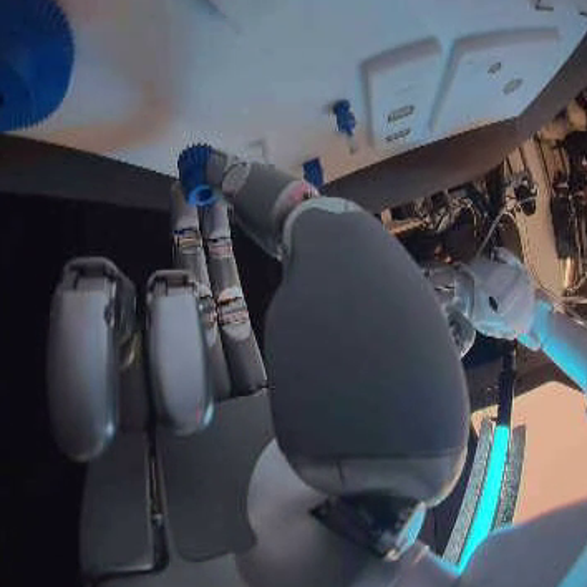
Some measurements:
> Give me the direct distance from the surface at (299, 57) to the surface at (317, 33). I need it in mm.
15mm.
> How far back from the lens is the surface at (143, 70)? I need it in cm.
6.4cm.
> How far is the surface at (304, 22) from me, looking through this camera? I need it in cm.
6.8cm.
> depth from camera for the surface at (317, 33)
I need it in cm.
7.5cm.
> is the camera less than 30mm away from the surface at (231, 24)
No.
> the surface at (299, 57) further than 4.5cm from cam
Yes.
